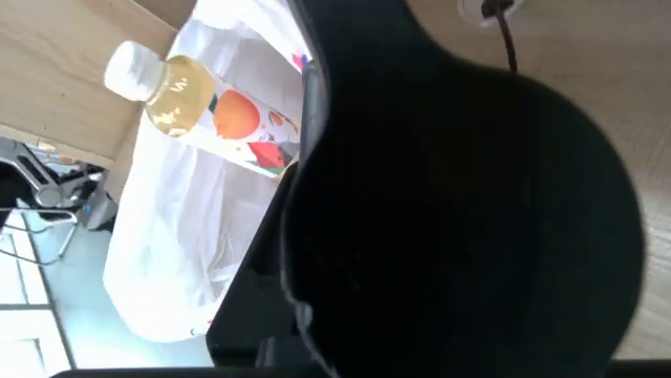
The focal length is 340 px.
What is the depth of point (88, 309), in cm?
195.2
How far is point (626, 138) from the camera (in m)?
0.21
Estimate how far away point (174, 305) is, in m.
0.35
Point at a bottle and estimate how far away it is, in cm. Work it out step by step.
Position in the image: (203, 111)
Opposite edges: (182, 140), (219, 80)
Size in pixels = √((219 − 182)² + (140 − 80)²) = 70 px
Actual size ≈ 5.8 cm
Depth = focal length × actual size ÷ size in pixels = 340 × 5.8 ÷ 70 = 28.2 cm
